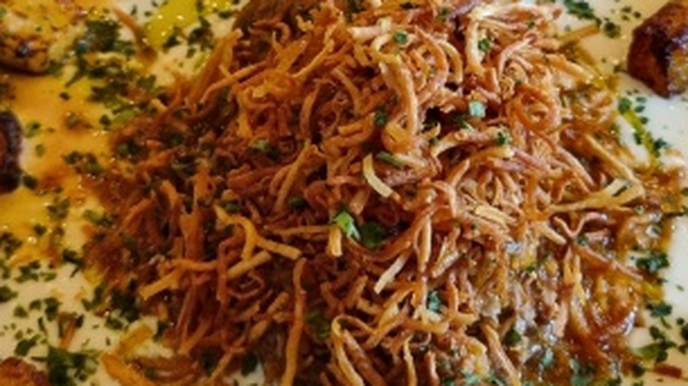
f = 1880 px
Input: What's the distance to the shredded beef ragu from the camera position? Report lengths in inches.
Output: About 19.6 inches
